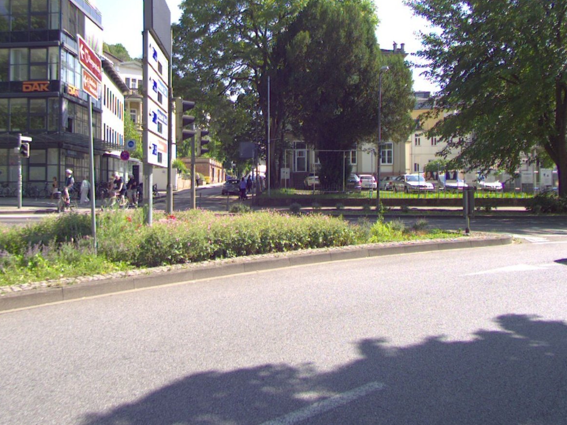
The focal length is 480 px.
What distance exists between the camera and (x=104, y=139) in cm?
4047

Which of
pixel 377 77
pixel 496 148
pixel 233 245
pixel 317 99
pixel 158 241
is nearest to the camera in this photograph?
pixel 158 241

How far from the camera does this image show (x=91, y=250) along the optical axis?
23.7 ft

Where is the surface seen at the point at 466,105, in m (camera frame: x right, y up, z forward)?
(8.94, 5.14, 24.93)

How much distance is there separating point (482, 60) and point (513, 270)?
18.3 metres

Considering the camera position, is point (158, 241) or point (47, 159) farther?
point (47, 159)

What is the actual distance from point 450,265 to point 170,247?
189 inches

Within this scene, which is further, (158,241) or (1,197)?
(1,197)

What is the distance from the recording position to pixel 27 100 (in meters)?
30.0

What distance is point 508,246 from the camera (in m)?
11.2

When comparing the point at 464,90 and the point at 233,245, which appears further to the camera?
the point at 464,90

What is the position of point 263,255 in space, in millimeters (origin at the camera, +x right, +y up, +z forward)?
(-363, -717, 8500)

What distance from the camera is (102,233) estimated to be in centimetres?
769

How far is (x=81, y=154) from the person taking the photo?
33.6 m

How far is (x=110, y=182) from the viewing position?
2627cm

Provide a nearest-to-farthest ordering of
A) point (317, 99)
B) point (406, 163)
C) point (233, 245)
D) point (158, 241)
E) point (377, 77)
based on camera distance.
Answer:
1. point (158, 241)
2. point (233, 245)
3. point (317, 99)
4. point (377, 77)
5. point (406, 163)

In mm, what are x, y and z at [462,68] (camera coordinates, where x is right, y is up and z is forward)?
(8054, 6330, 22789)

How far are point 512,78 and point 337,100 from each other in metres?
8.97

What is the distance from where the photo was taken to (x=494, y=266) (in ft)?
28.8

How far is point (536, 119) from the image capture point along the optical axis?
2282cm

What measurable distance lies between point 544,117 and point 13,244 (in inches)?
951

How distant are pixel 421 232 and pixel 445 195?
19.8 m

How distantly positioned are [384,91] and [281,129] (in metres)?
18.6
